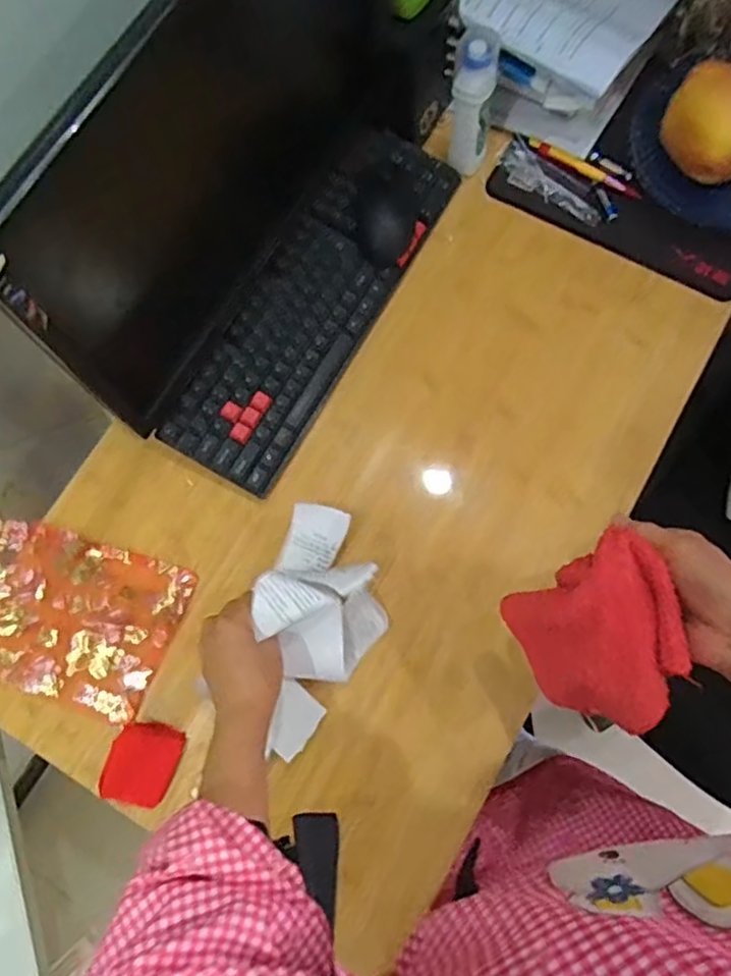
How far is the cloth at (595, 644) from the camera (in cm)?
45.2
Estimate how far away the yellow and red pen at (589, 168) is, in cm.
72.8
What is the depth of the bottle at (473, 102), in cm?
67.3
